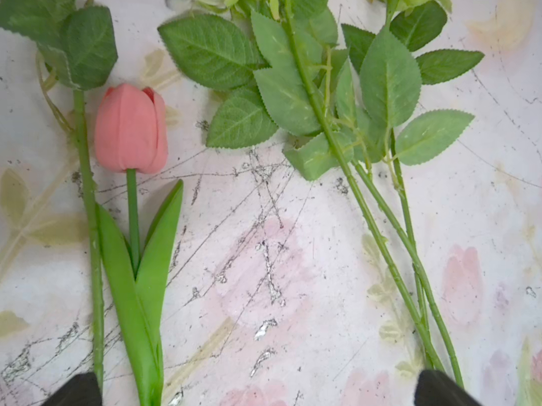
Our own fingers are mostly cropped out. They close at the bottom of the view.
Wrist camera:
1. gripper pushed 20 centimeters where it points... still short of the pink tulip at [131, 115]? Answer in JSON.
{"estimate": false}
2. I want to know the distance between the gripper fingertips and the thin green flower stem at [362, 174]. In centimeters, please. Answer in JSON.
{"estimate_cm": 17.7}
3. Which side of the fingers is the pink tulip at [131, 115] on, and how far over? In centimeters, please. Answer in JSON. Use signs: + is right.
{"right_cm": -6.2}
